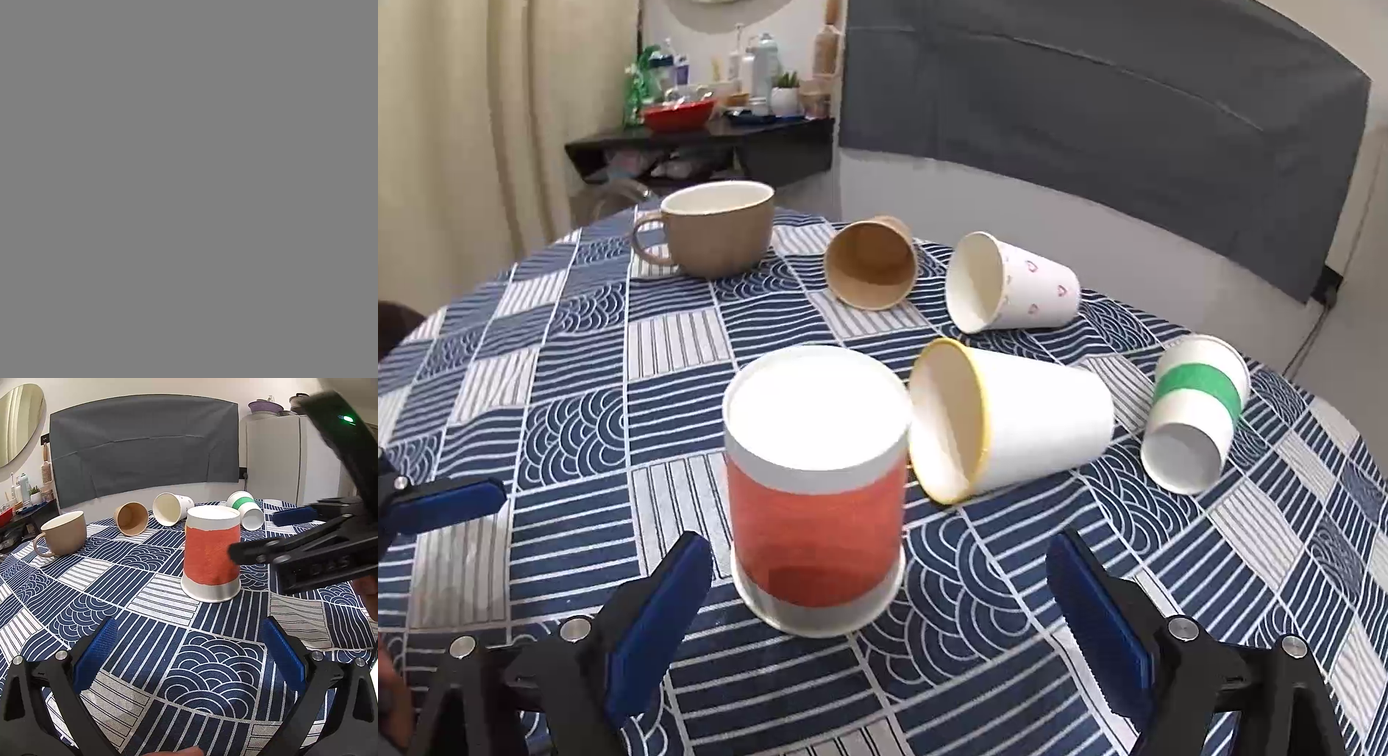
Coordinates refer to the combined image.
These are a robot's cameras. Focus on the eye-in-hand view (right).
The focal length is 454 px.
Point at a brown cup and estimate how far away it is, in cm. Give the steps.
Pixel: (871, 266)
Opposite edges: (824, 272), (917, 259)
Apparent size = sqrt((917 - 824)^2 + (272 - 259)^2) = 94 px
Physical size: about 7.2 cm
Distance from the camera = focal length * physical size / apparent size = 454 * 7.2 / 94 = 34.8 cm
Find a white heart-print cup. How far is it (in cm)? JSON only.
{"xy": [1011, 285], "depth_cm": 28.7}
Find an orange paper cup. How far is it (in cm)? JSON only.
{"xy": [816, 491], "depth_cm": 11.3}
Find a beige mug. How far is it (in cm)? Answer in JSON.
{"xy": [717, 226], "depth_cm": 32.1}
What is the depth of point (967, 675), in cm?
15.3
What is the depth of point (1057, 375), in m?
0.202
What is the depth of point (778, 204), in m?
1.114
